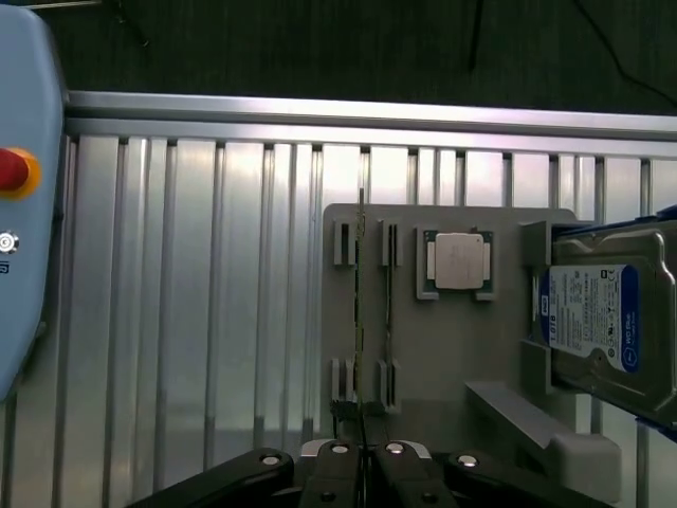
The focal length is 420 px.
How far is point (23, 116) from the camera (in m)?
0.30
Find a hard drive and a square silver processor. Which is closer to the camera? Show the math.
Hard drive: at (605, 320), depth ≈ 24.5 cm
Square silver processor: at (459, 251), depth ≈ 32.4 cm
Depths: 24.5 < 32.4
Closer to the camera: hard drive
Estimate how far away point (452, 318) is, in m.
0.34
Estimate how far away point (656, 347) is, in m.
0.21
